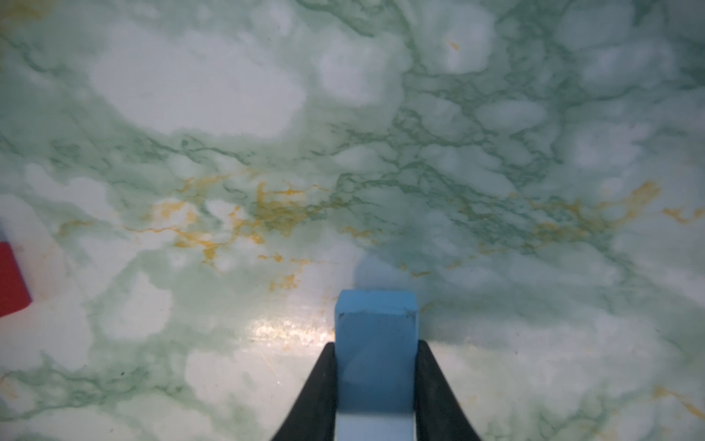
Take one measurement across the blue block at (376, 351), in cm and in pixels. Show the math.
Actual span: about 2.6 cm
Endpoints: (335, 351), (416, 352)
Apparent span = sqrt((416 - 335)^2 + (352 - 351)^2) = 81 px
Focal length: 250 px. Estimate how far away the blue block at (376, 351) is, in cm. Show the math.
Distance = focal length * actual span / apparent span = 250 * 2.6 / 81 = 8.0 cm
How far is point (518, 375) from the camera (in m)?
0.107
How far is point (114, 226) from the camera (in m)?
0.108
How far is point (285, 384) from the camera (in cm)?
11.4
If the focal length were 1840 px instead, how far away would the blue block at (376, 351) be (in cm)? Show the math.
Distance = focal length * actual span / apparent span = 1840 * 2.6 / 81 = 59.1 cm
